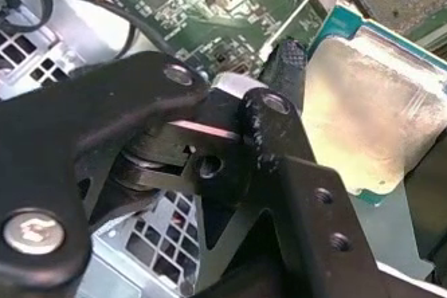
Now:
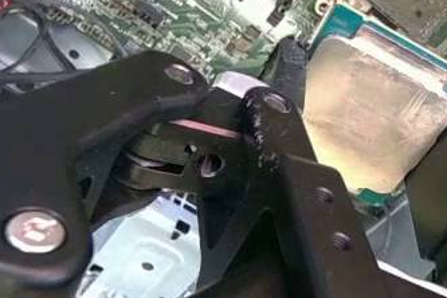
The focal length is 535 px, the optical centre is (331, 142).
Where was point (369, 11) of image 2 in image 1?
out of view
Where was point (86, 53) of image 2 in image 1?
out of view
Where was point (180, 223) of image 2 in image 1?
hidden
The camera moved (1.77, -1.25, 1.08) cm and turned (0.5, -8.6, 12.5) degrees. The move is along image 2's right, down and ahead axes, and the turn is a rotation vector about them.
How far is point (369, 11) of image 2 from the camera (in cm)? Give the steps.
Match in image 1: out of view, so can't triangulate
Depth by eye ≈ 27.7 cm
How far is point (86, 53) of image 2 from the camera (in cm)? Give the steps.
Match in image 1: out of view, so can't triangulate
Depth by eye ≈ 30.9 cm
